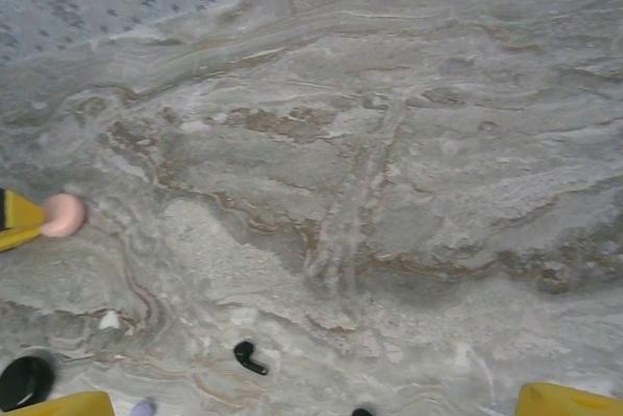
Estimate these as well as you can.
Input: If this photo were mirrored side-to-side, on which side of centre would the black disc located at x=26, y=381 be: right or left?
Output: right
Input: Should a hand pushing the black disc located at x=26, y=381 toward the gripper rest on its right side, camera's view?
Output: no
Input: Going to the pink disc located at x=63, y=210 after the earbud located at x=244, y=350, would the gripper head right or left?
Output: left
Input: Pushing it away from the image centre, which direction does the pink disc located at x=63, y=210 go: right or left?
Output: left
Input: Sweeping right in the camera image, does the gripper travel toward or away from the earbud located at x=244, y=350?
Output: away from
